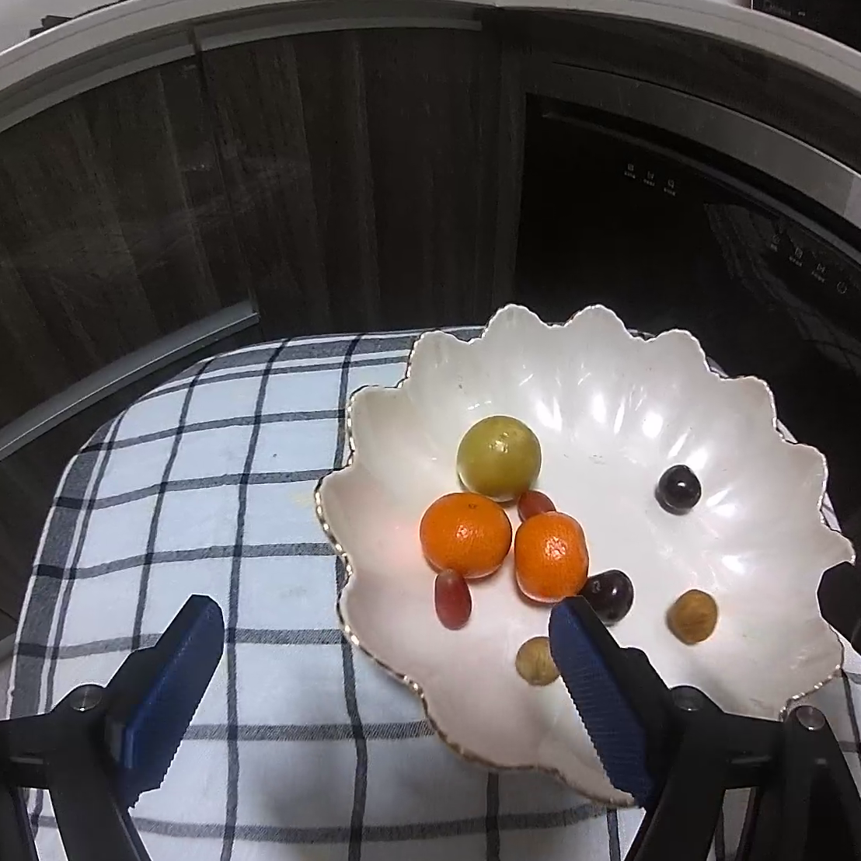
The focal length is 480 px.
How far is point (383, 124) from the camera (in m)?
0.46
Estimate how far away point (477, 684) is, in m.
0.20
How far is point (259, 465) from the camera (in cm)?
30.9
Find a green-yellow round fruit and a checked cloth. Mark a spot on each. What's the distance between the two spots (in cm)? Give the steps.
Green-yellow round fruit: at (499, 458), depth ≈ 24.7 cm
Checked cloth: at (206, 506), depth ≈ 29.0 cm
Gap in the image plane ≈ 17.7 cm
Depth gap = 29.0 - 24.7 = 4.3 cm
Total distance = √(gap in the image plane² + depth gap²) = √(17.7² + 4.3²) = 18.2 cm
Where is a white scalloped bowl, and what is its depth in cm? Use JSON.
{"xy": [610, 380], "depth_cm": 29.0}
